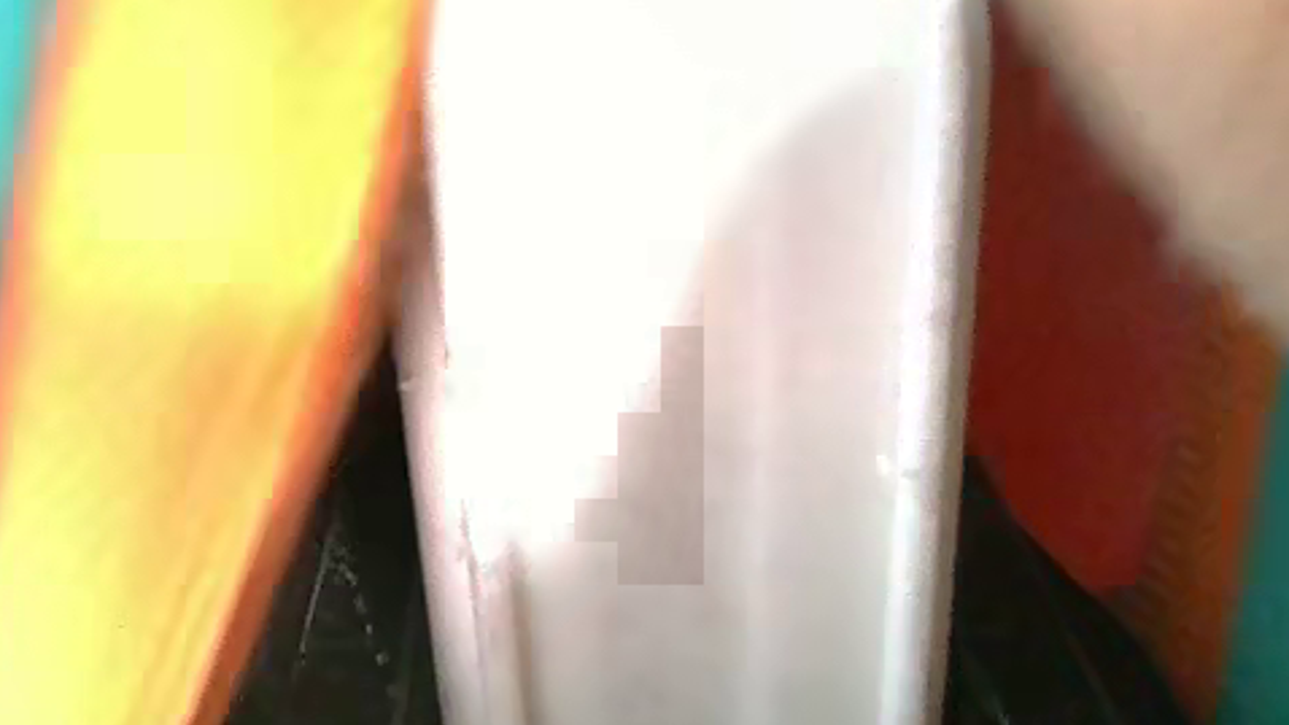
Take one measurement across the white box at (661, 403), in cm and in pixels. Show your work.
Actual size ≈ 3.1 cm
Edges: (402, 390), (960, 419)
Apparent size = √((960 - 402)² + (419 - 390)²) = 559 px
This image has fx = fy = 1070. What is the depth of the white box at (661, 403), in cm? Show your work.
Depth = focal length · actual size / apparent size = 1070 · 3.1 / 559 = 5.9 cm
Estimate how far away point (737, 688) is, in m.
0.062
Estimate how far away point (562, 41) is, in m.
0.056
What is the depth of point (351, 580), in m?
0.066
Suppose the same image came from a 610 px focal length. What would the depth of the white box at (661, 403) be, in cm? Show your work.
Depth = focal length · actual size / apparent size = 610 · 3.1 / 559 = 3.4 cm
